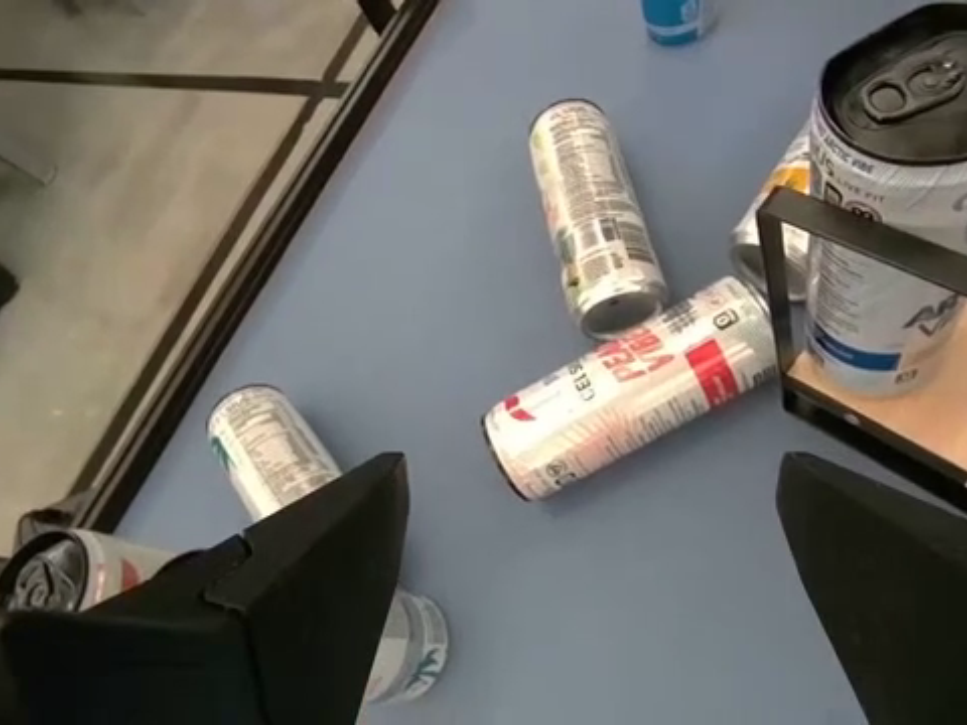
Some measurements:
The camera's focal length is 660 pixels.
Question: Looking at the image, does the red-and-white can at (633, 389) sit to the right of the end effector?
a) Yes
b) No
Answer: a) Yes

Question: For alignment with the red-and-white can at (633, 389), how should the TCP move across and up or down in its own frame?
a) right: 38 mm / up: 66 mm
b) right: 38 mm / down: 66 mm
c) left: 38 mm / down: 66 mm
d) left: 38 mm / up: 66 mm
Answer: b) right: 38 mm / down: 66 mm

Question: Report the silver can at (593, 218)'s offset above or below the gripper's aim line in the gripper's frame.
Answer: Up: 7 mm.

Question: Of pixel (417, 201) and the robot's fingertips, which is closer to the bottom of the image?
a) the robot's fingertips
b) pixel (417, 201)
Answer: a) the robot's fingertips

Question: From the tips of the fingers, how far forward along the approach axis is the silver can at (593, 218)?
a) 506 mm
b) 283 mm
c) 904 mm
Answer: b) 283 mm

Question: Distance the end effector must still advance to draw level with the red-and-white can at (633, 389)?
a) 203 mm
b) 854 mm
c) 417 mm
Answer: a) 203 mm

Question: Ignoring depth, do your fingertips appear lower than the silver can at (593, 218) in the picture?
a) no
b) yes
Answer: b) yes

